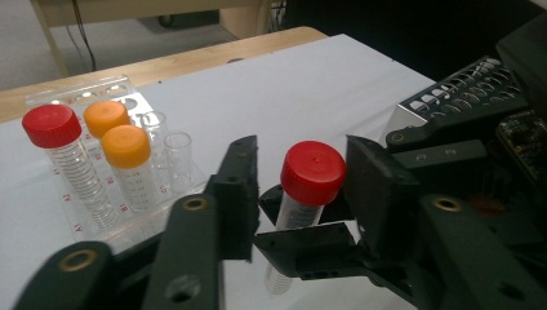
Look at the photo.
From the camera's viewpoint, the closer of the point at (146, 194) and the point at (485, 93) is the point at (146, 194).
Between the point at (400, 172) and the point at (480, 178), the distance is 5.5cm.
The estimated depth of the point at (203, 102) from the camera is 36.2cm.
